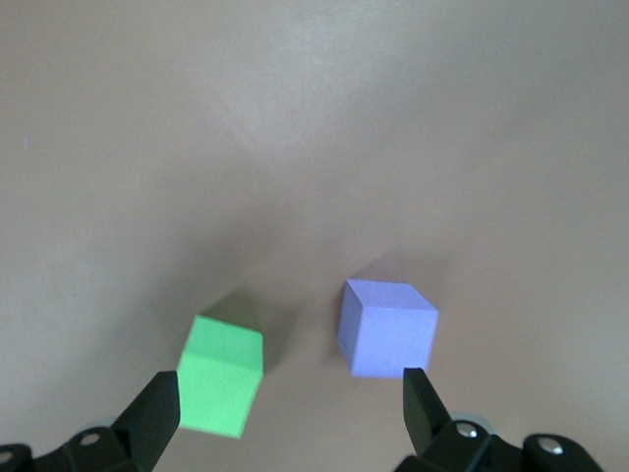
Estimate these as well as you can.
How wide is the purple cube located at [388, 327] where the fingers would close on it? 3.2 inches.
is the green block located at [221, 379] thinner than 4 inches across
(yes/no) Yes.
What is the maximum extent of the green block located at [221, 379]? 3.4 inches.
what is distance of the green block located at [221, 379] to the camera 10.9 inches.
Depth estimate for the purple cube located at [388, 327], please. 11.3 inches.
